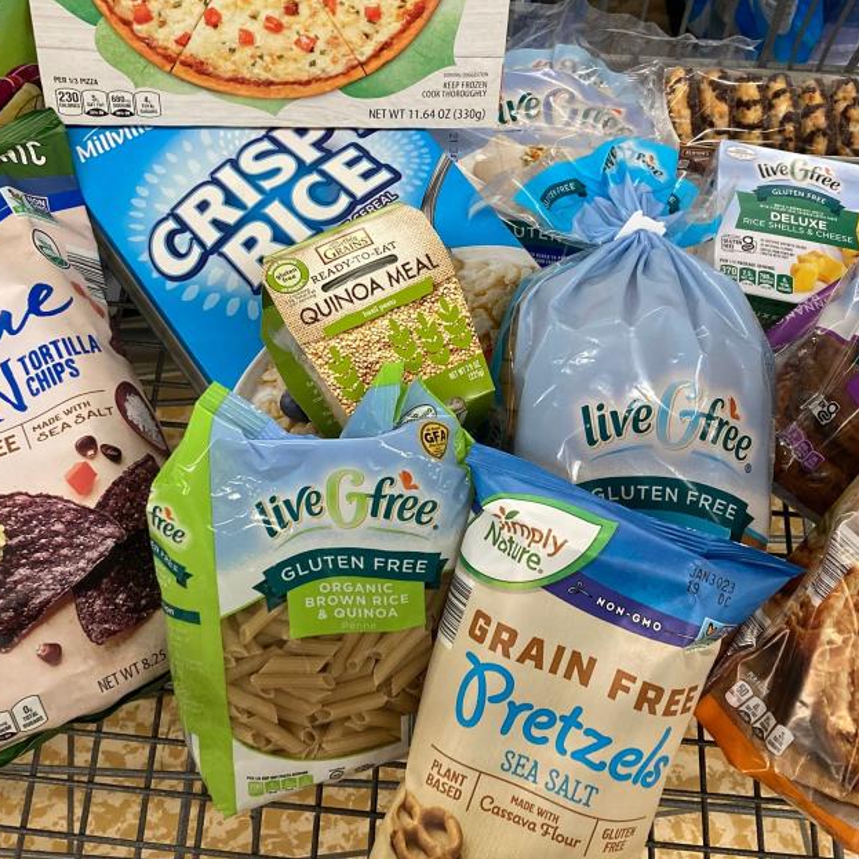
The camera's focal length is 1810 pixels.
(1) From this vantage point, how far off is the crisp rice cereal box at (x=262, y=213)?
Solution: 83.8 cm
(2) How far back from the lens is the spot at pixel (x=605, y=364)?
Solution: 76.2 cm
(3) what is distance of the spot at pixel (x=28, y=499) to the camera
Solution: 76.2 cm
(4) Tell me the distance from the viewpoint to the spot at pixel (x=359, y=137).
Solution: 85.7 cm
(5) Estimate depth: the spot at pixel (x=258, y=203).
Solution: 83.9 cm
